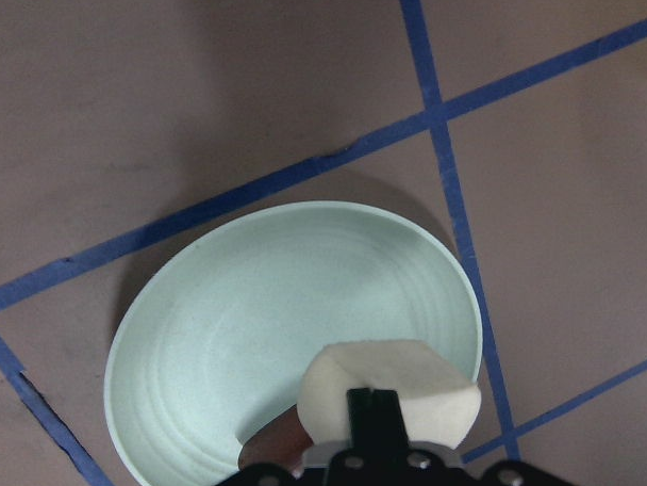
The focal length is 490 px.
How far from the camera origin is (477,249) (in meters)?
0.284

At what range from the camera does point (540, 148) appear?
27.1 centimetres

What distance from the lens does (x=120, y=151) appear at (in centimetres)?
21.7

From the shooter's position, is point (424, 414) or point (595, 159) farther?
point (595, 159)

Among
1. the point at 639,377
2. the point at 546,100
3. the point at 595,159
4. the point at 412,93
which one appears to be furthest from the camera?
the point at 639,377

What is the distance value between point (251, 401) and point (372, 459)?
6.88 inches

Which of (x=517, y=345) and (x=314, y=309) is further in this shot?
(x=517, y=345)

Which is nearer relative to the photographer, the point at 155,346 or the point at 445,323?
the point at 155,346

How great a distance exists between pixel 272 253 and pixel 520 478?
16.7cm

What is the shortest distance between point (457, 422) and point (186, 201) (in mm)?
151

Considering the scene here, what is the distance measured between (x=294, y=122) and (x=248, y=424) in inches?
6.72

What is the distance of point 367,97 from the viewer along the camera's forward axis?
0.236 meters

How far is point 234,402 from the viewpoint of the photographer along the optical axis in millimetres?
275

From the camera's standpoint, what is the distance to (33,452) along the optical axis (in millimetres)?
258

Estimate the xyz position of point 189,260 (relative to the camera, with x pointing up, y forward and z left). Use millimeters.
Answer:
(-8, 232, 63)

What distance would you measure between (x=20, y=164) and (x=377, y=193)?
0.531 ft

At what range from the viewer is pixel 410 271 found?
10.56 inches

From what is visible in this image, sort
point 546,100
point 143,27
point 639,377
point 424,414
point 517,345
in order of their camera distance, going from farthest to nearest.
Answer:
point 639,377
point 517,345
point 546,100
point 143,27
point 424,414

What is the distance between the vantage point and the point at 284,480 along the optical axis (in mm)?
107

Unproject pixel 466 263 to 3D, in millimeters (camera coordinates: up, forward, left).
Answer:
(-12, 286, -84)

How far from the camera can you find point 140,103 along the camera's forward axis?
0.212 meters

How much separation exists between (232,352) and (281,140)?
0.115m

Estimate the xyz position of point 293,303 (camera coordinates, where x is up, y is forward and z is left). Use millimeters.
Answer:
(-32, 263, 16)
